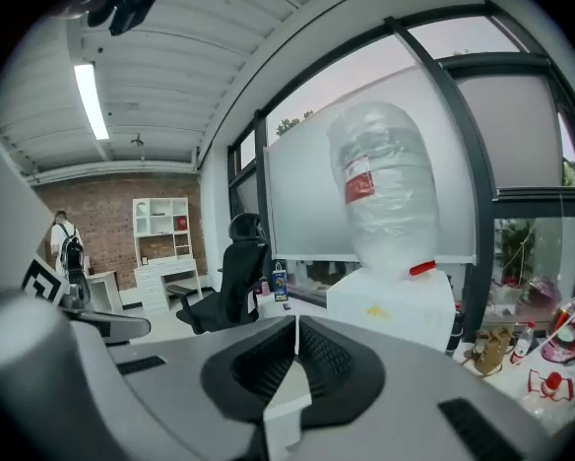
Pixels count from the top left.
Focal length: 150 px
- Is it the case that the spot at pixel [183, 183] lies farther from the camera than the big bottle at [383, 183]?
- Yes
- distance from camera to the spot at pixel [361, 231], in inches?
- 13.3 in
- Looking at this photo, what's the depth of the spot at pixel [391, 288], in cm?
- 26.9 cm
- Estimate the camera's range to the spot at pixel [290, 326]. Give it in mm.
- 93 mm
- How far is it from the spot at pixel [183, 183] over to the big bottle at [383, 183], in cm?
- 341.2 cm
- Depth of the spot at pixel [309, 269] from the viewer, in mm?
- 1380 mm
